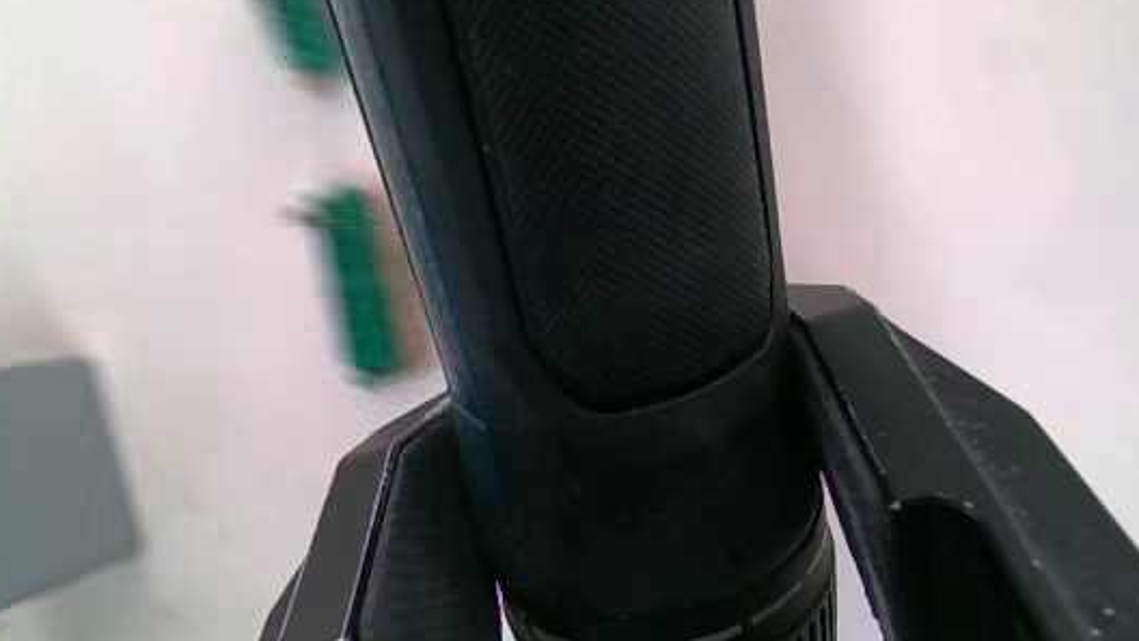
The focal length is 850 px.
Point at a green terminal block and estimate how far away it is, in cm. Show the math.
Position in the image: (339, 214)
Opposite edges: (330, 192), (388, 373)
Span in the image = sqrt((388 - 330)**2 + (373 - 192)**2) = 190 px
Actual span ~ 4.5 cm
Distance = focal length * actual span / span in the image = 850 * 4.5 / 190 = 20.1 cm
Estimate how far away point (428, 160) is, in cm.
6.3
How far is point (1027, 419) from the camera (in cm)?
6.6
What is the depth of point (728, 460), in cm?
7.4
